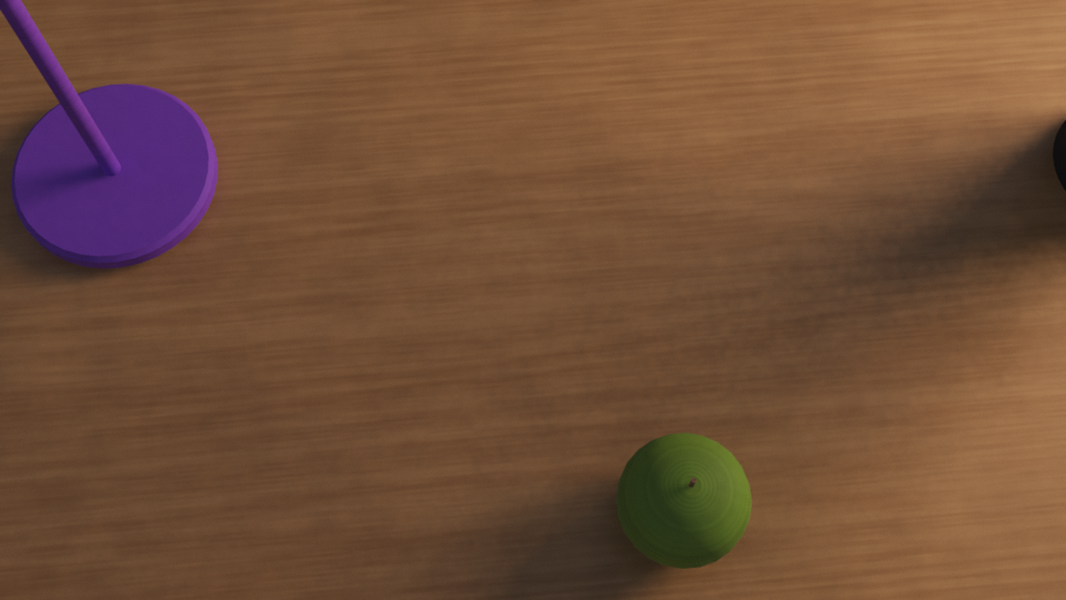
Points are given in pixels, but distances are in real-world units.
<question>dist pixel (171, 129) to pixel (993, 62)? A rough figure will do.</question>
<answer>The distance is about 0.51 m.</answer>
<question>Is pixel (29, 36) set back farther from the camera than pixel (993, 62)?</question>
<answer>No</answer>
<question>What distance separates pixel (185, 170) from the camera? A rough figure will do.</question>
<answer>The depth is 0.75 m.</answer>
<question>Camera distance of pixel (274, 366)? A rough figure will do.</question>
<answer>Looks like 0.72 m.</answer>
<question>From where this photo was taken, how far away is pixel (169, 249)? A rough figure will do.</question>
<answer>Roughly 0.75 m.</answer>
